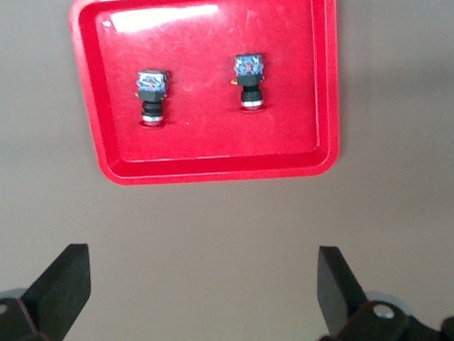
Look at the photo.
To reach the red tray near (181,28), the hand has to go left.
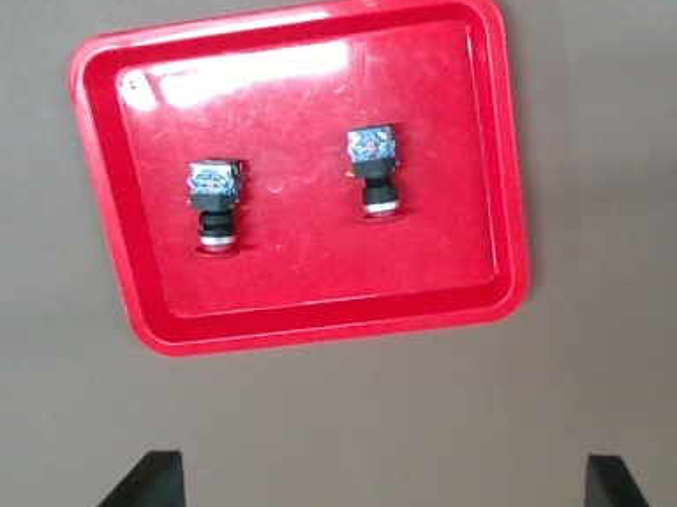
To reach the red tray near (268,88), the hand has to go left.
